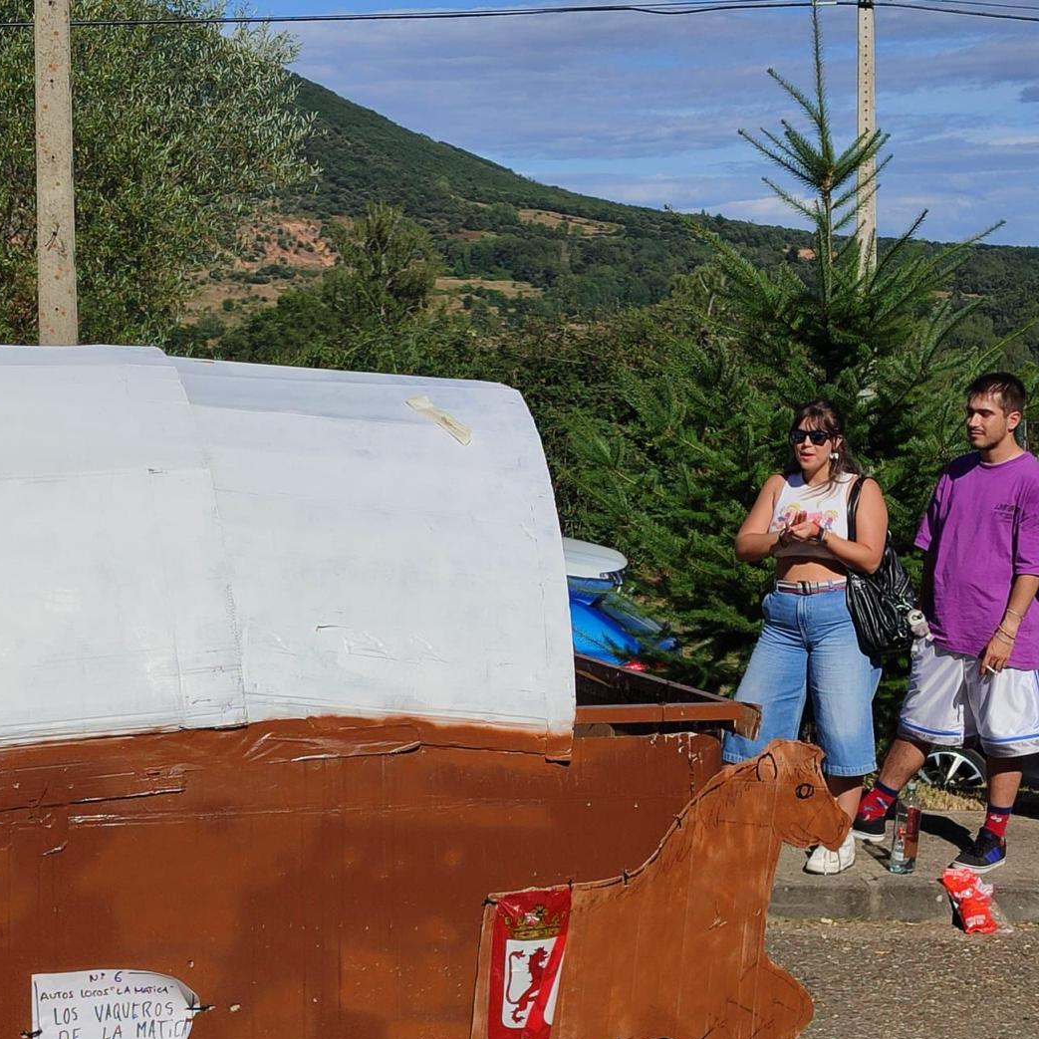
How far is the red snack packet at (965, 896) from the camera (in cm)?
590.2
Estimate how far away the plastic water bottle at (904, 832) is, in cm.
610.9
